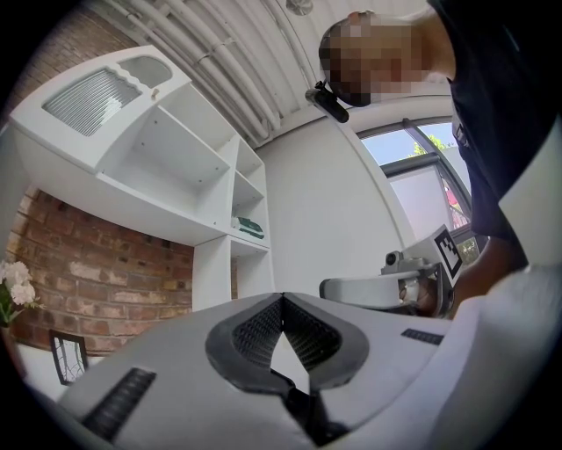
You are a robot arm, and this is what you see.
nearer the camera, the surface at <274, 332> or the surface at <270, 219>	surface at <274, 332>
the surface at <337, 157> camera depth (m)	1.07
the surface at <365, 286> range from camera (m)	0.11
d(the surface at <337, 157>, the surface at <337, 130>) (m)	0.44
direct distance the surface at <270, 219>–the surface at <274, 332> (m)	1.08
the surface at <337, 130> depth (m)	1.19
